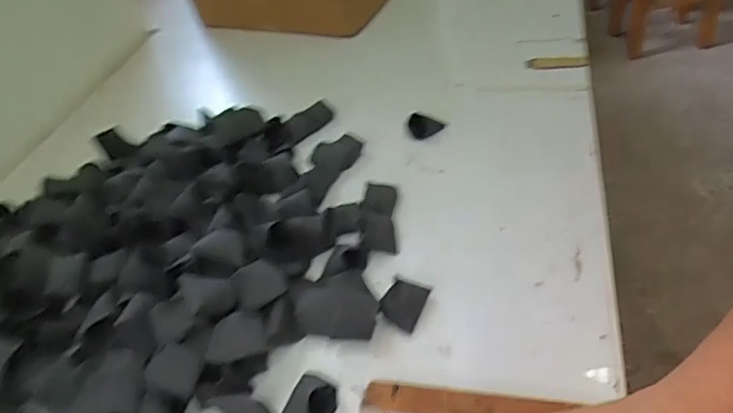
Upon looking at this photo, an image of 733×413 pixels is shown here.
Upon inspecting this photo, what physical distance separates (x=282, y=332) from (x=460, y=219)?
19.5 centimetres

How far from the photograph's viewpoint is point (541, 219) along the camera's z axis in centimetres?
49.4

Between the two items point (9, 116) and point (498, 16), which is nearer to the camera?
point (9, 116)

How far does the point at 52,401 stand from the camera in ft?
1.459

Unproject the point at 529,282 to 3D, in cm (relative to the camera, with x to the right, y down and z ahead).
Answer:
(14.1, 6.6, 44.6)

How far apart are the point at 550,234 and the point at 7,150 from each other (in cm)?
66.2

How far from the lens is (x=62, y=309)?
1.710 feet

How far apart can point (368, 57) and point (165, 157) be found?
390 millimetres

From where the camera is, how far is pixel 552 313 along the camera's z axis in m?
0.420

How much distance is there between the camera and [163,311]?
43.2 centimetres

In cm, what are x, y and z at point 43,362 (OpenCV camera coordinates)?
(-26.0, 12.7, 47.2)

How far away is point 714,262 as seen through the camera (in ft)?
4.114

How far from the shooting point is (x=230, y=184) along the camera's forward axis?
53.8cm

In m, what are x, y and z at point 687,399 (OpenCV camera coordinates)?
(0.130, 0.078, 0.204)

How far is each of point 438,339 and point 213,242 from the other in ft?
0.668

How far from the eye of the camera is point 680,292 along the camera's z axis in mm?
1186

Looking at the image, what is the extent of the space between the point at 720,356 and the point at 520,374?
0.586ft

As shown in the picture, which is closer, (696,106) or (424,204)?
(424,204)

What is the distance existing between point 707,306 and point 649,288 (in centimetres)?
16.8

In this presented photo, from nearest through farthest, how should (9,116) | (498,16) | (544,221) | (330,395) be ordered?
(330,395) < (544,221) < (9,116) < (498,16)

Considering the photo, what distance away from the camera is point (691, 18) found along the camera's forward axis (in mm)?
1914

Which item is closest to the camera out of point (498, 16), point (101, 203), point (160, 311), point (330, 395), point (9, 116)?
point (330, 395)

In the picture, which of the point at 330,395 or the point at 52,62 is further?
the point at 52,62
